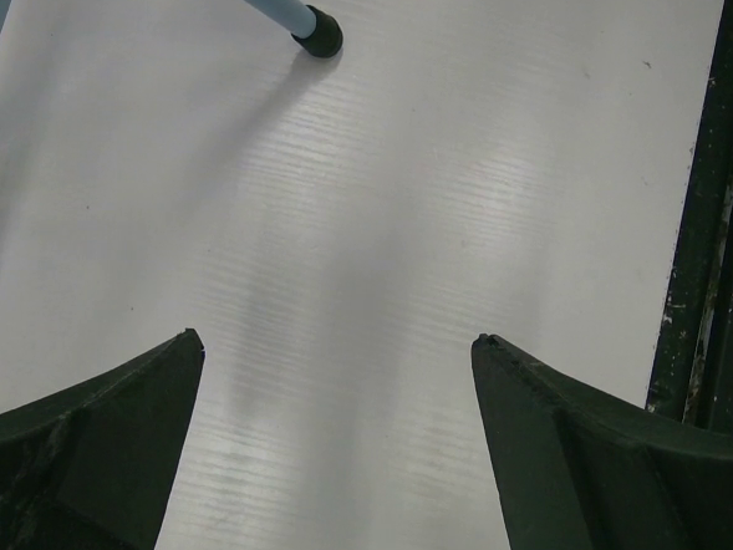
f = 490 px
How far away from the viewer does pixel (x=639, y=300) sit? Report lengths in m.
Roughly 0.258 metres.
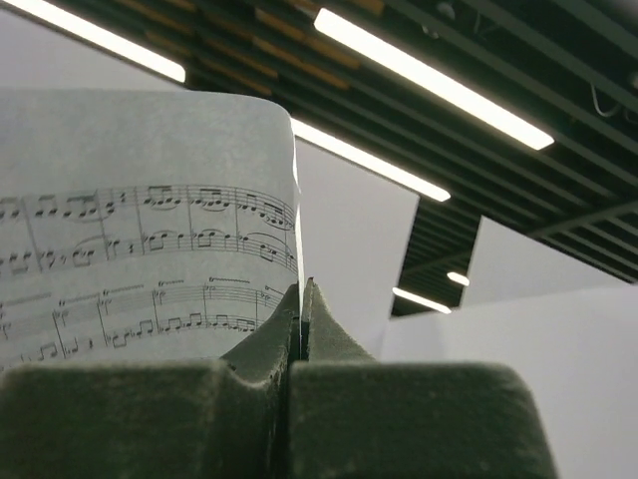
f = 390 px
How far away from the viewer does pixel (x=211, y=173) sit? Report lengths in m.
Roughly 0.188 metres.
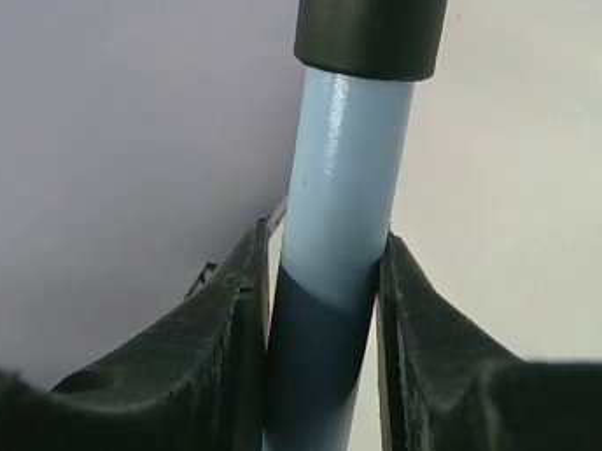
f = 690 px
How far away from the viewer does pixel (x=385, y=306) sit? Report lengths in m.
Roughly 0.110 metres.
